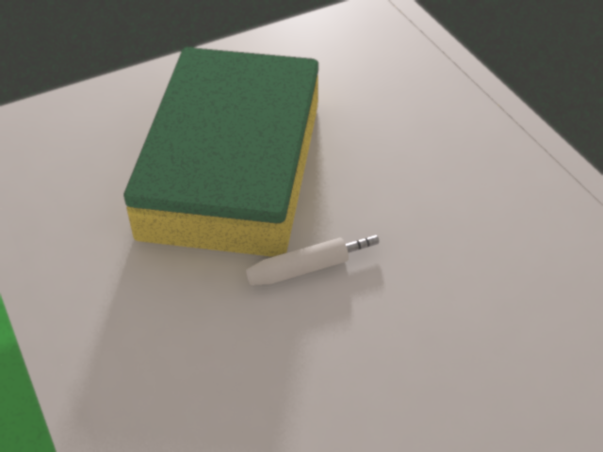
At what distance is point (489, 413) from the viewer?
0.896 ft

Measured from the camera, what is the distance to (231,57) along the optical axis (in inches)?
14.05

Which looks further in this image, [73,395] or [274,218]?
[274,218]

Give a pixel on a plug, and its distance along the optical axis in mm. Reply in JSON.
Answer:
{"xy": [305, 260], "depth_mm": 305}

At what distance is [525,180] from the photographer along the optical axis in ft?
1.129

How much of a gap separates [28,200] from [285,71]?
0.384 ft

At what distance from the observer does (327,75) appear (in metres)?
0.390

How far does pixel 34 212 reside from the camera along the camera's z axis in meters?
0.333

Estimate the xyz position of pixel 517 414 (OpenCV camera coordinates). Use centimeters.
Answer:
(7.0, 6.1, 27.3)

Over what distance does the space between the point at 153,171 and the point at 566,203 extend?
0.533 ft

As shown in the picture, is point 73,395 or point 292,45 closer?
point 73,395

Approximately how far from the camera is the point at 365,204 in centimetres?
33.5

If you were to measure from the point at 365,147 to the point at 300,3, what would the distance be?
2476 mm

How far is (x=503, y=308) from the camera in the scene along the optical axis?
30.1 cm

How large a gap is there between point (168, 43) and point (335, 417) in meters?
2.438

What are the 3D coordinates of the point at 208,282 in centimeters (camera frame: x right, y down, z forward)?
(-3.4, 2.1, 30.9)

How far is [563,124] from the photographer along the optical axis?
2.336m
